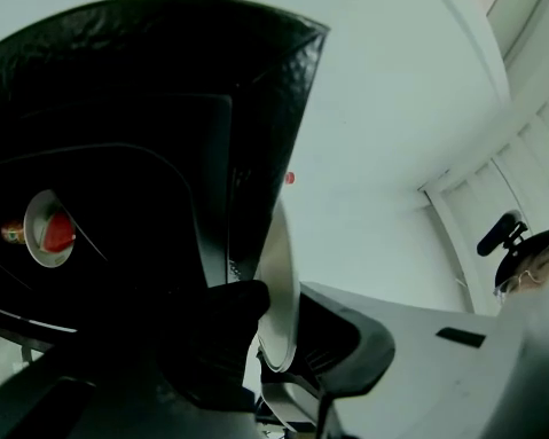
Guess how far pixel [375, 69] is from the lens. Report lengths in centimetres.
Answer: 33.1
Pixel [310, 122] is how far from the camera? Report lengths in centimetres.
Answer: 46.6
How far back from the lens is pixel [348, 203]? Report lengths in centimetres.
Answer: 99.4
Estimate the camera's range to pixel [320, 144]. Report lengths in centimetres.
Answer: 56.6
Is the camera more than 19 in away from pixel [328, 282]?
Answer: yep
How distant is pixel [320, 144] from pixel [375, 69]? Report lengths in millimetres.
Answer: 297
